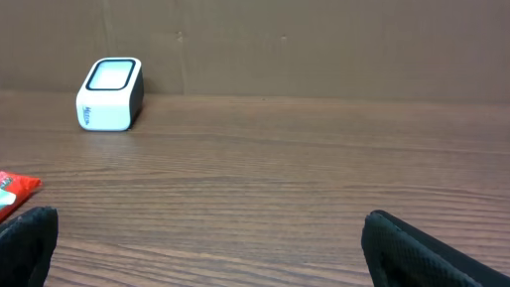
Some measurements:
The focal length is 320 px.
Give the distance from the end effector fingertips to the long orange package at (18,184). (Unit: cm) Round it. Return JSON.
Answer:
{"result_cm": 36}
